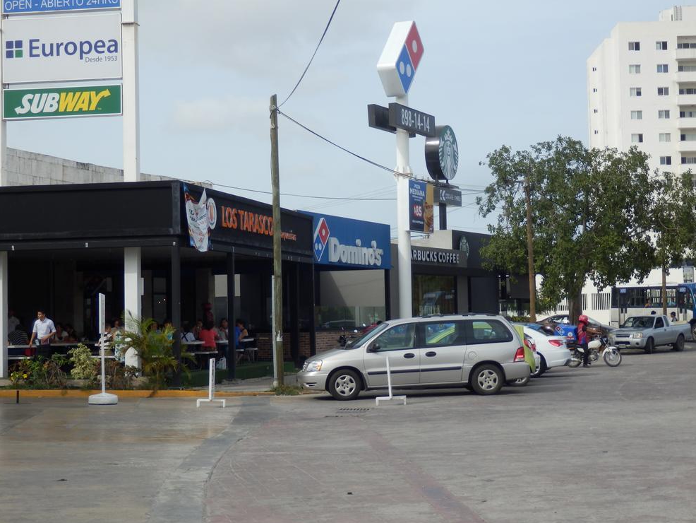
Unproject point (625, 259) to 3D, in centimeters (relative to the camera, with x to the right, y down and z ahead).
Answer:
(1279, -11, 4374)

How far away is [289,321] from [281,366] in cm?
1092

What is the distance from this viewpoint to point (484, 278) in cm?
4859

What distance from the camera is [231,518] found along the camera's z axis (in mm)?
8304

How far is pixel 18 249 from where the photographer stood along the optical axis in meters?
22.3

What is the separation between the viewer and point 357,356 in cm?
1972

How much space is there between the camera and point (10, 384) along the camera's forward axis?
21874mm

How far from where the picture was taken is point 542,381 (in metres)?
24.4

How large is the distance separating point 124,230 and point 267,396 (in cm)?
508

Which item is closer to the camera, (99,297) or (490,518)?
(490,518)

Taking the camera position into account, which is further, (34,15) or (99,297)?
(34,15)

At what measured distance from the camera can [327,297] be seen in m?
37.9

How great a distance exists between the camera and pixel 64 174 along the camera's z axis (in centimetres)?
3615

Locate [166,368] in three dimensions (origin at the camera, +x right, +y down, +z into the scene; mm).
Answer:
(-4190, 2475, 21948)

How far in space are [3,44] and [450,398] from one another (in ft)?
47.1

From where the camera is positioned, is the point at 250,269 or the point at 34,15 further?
the point at 250,269

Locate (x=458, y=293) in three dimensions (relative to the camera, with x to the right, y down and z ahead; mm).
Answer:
(5357, 1557, 45970)

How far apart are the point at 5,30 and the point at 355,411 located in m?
14.0

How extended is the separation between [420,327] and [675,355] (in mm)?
19799

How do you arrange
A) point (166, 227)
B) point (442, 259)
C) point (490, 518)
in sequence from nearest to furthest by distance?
1. point (490, 518)
2. point (166, 227)
3. point (442, 259)

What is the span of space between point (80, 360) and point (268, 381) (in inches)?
231

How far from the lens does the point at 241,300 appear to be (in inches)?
1414

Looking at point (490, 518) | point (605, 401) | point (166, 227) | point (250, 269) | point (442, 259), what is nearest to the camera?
point (490, 518)
